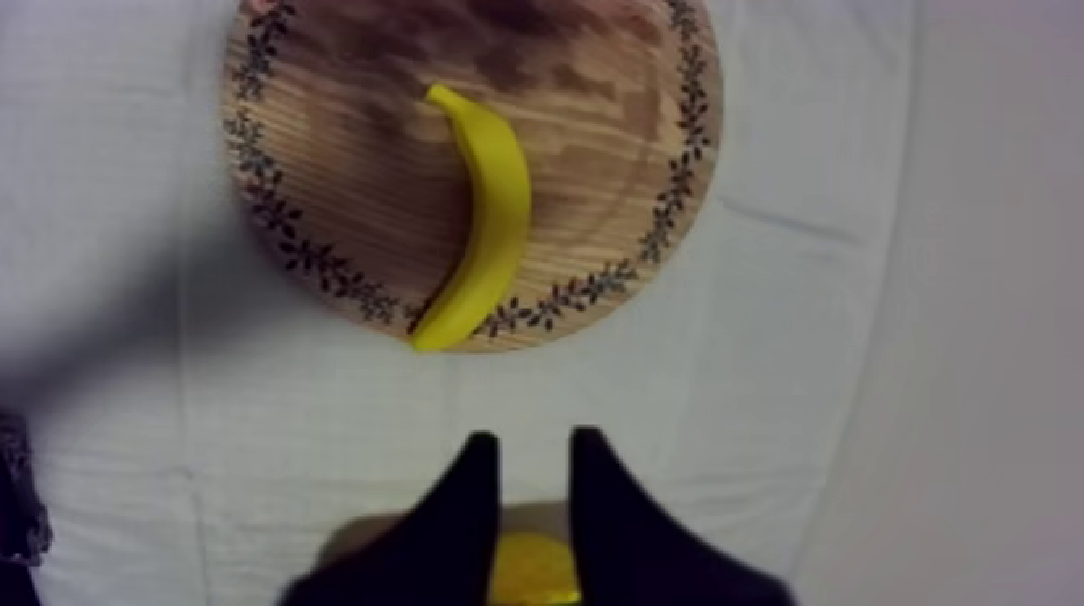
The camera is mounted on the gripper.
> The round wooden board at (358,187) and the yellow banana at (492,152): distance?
77 millimetres
